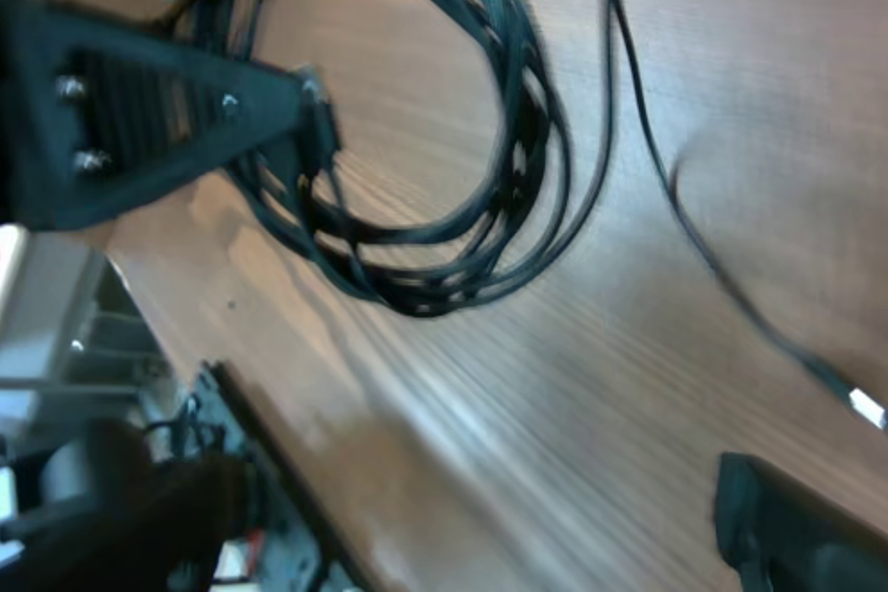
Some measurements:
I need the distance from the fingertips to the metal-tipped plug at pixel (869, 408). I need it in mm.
198

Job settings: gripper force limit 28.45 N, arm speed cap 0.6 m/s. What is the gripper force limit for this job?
28.45 N

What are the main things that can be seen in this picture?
A coiled black cable, a cable end with a shiny tip, a brown wood-grain tabletop, dark gripper parts at the edges and some blurry clutter beyond the table.

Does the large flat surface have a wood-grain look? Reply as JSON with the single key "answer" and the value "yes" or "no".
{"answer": "yes"}

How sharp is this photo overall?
It is rather soft and blurry, especially around the edges.

